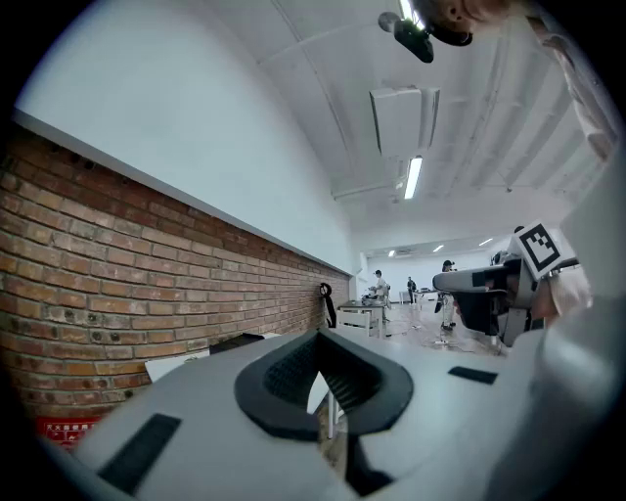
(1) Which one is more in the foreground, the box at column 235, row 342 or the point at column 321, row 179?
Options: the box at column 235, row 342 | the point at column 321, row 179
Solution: the box at column 235, row 342
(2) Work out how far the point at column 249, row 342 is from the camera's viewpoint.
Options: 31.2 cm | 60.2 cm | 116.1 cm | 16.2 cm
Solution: 60.2 cm
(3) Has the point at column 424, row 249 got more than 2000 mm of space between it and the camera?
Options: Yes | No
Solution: Yes
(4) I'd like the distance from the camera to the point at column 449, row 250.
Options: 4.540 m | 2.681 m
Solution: 4.540 m
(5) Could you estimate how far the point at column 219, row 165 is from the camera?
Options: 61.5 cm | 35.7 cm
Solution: 61.5 cm
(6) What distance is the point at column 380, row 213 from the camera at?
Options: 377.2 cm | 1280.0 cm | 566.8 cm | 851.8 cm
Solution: 377.2 cm
